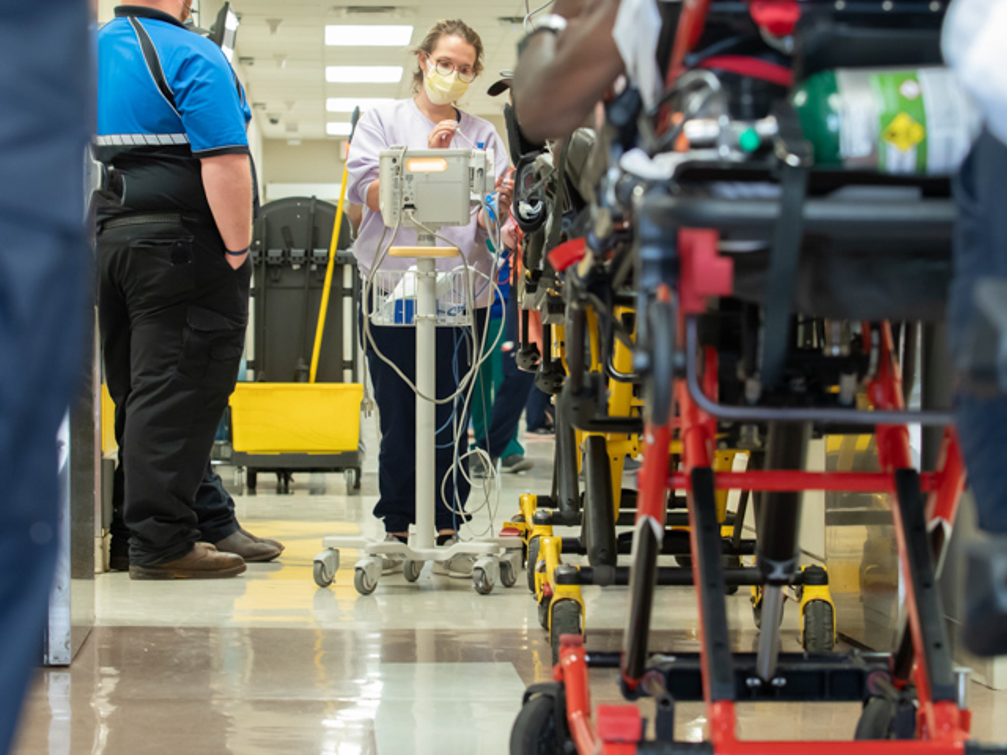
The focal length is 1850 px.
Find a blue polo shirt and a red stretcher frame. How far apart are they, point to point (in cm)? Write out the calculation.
Blue polo shirt: pixel (164, 110), depth: about 499.5 cm
Red stretcher frame: pixel (699, 447), depth: about 329.5 cm
Difference in the image plane: about 146.8 cm
Depth difference = 499.5 - 329.5 = 170.0 cm
Distance = sqrt(difference in the image plane^2 + depth difference^2) = sqrt(146.8^2 + 170.0^2) = 224.6 cm
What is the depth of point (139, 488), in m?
5.062
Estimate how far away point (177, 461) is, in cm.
508.3
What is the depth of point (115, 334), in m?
5.226
